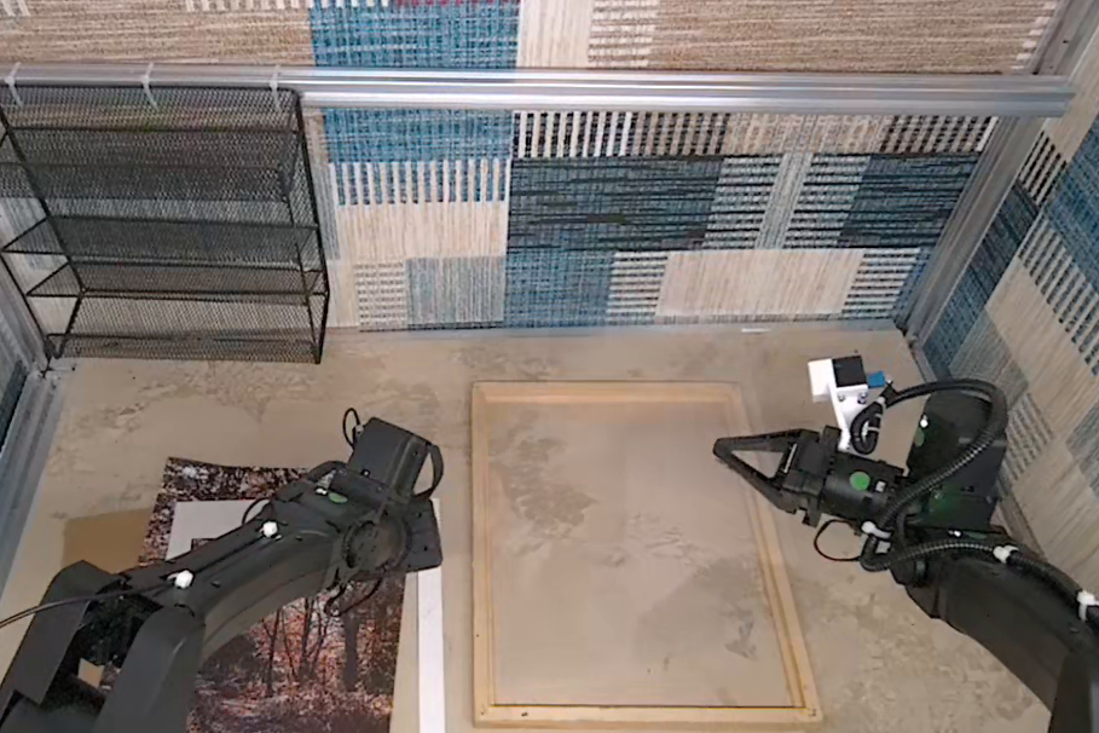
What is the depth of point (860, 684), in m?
0.93
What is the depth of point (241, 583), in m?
0.57
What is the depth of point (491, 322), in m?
1.27
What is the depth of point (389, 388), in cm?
117.9
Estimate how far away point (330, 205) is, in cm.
112.4
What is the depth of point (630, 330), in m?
1.27
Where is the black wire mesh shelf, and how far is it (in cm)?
(142, 223), 112.7 cm
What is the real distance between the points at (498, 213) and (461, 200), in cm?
5.2
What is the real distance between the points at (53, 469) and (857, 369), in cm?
89.2
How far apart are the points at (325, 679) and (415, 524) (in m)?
0.20
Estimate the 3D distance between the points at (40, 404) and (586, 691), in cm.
78.1
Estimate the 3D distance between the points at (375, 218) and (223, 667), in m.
0.56
